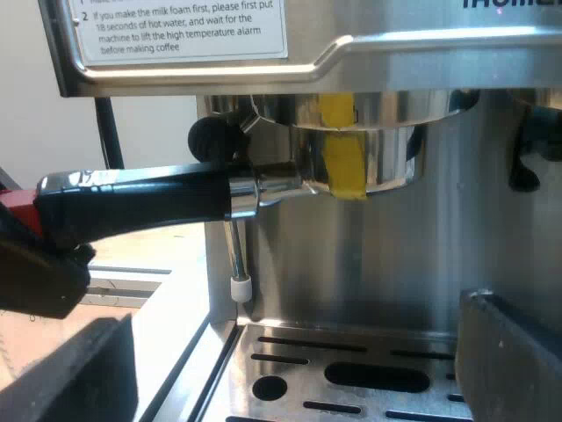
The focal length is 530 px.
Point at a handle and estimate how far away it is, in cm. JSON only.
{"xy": [84, 207], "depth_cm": 21.2}
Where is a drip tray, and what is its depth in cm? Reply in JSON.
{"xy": [285, 374], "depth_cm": 30.0}
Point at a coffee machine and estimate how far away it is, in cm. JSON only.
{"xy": [383, 252], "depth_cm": 31.2}
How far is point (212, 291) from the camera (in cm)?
34.9
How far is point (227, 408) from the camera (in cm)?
27.9
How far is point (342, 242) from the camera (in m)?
0.315
